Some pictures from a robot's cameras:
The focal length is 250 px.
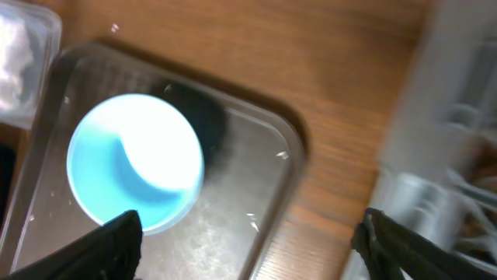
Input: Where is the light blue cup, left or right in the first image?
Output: left
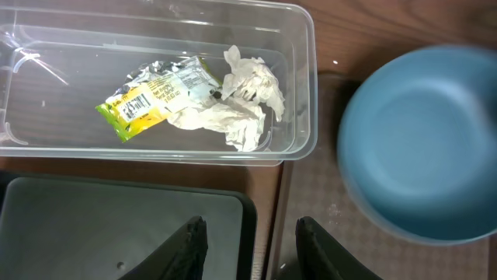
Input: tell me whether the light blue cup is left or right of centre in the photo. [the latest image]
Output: right
